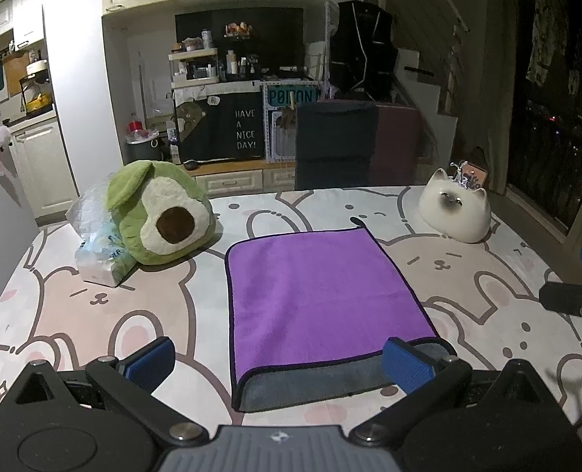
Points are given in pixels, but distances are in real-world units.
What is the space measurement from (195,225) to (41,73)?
7.349ft

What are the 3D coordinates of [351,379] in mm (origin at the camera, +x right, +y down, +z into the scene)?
(72, 166, 337)

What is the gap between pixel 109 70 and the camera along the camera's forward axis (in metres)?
1.602

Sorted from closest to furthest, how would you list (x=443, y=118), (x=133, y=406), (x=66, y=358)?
(x=133, y=406), (x=66, y=358), (x=443, y=118)

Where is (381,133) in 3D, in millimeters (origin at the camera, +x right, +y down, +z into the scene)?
(594, -685, 1953)

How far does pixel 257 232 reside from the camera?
61.2cm

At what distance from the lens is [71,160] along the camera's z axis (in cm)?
182.1

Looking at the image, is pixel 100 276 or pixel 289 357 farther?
pixel 100 276

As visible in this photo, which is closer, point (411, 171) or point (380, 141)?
point (380, 141)

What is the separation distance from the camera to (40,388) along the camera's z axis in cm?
6.7

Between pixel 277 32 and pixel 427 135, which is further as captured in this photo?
pixel 427 135

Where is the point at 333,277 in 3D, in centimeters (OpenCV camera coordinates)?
(6.9, 6.6, 50.4)

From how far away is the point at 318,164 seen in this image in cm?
137.0

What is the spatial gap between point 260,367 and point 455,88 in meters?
2.649

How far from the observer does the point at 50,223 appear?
2.049 meters

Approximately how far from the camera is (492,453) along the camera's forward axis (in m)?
0.042

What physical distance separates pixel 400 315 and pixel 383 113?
1761mm

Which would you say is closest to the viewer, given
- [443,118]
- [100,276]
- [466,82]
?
[100,276]

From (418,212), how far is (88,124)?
207.5 cm

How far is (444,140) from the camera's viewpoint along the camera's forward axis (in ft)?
7.638

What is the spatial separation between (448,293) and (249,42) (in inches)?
81.14

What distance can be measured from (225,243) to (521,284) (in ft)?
1.944

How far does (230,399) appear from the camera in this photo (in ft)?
1.076
